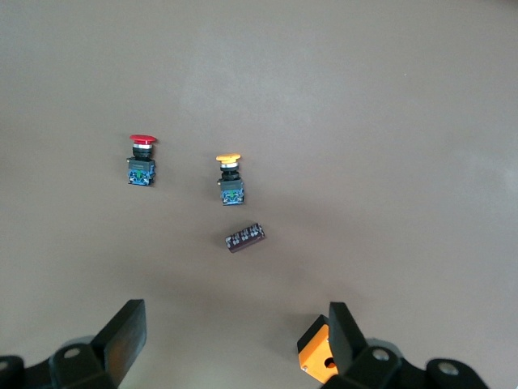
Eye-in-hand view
- Advancing 50 centimeters: do the gripper fingertips pass the dark block @ (245, 237)?
= yes
- Would the red-capped button @ (142, 160) need to be nudged right or left to be horizontally centred in the image?
= right
- The red-capped button @ (142, 160) remains still. In the picture, must the dark block @ (245, 237) travel down or up to get to it?
= up
- Is the orange box @ (316, 356) located at a straight-line distance greater than 20 centimeters from the gripper's fingertips?
= yes
- Quick check: if the gripper pushes 57 centimeters straight ahead, do the fingertips stop short of the orange-yellow-capped button @ (230, 177)?
= no
